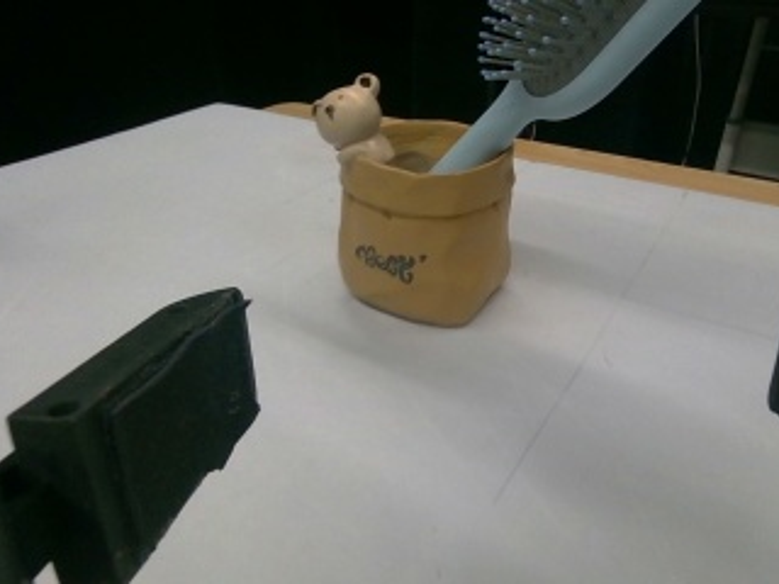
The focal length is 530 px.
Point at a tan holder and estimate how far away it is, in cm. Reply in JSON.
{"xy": [422, 232], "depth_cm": 22.1}
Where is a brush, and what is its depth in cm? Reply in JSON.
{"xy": [563, 47], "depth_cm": 17.5}
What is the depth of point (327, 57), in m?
1.418
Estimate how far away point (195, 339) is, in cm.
7.2
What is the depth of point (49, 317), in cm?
26.2
